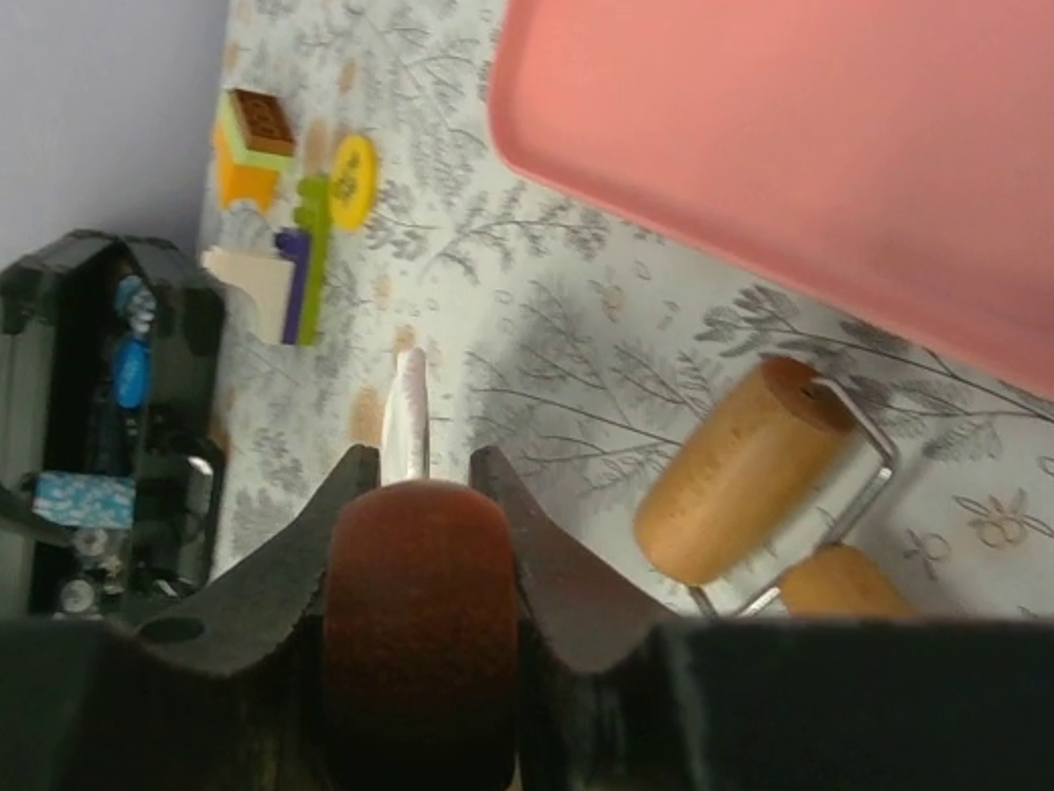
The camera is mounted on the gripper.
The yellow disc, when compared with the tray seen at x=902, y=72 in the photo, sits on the left.
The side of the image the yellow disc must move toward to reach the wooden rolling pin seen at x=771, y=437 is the right.
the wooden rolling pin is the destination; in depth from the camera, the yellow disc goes closer
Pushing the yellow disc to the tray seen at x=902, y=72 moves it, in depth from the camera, closer
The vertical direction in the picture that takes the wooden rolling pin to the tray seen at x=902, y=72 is up.
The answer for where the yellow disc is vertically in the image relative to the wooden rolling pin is up.
